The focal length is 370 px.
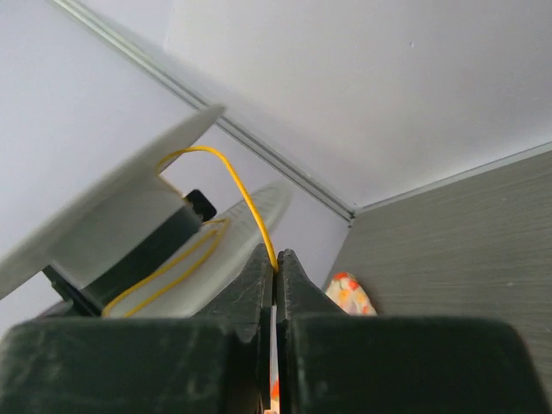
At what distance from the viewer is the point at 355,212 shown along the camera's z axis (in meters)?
0.99

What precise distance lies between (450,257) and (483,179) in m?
0.14

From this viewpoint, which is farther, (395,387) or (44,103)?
(44,103)

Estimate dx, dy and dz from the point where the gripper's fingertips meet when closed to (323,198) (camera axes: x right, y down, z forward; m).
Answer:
(0.127, -0.041, 0.838)

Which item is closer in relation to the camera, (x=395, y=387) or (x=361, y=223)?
(x=395, y=387)

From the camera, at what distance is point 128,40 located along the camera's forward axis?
0.85 metres

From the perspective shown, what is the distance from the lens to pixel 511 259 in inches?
17.72

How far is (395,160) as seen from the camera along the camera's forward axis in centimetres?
74.8

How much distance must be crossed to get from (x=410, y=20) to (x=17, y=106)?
0.76 metres

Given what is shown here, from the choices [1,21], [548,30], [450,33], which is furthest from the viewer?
[1,21]

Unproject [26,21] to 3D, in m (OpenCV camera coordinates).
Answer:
(-0.533, -0.396, 0.805)

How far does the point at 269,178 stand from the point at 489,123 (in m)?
0.52

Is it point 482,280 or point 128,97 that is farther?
point 128,97

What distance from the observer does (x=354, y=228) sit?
89.7 cm

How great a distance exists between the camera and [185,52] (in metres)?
0.79

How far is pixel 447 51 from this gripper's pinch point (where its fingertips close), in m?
0.49

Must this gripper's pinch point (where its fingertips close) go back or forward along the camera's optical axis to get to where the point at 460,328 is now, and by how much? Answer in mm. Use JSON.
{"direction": "back", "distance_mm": 115}

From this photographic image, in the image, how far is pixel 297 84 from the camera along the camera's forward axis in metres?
0.71

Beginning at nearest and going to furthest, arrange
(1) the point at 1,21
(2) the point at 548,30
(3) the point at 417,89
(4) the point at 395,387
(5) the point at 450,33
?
(4) the point at 395,387 < (2) the point at 548,30 < (5) the point at 450,33 < (3) the point at 417,89 < (1) the point at 1,21

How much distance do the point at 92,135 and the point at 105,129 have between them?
1.18 inches

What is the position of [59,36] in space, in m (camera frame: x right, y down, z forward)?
(-0.475, -0.373, 0.823)

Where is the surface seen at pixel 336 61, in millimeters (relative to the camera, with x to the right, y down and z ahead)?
(101, -241, 617)

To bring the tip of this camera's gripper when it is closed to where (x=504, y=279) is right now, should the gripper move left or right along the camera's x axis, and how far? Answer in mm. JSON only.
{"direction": "right", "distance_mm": 277}

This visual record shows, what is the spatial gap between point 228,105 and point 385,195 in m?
0.42

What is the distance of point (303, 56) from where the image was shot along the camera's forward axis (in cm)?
64.5

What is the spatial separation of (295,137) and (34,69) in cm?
57.3

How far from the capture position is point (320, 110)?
0.74 meters
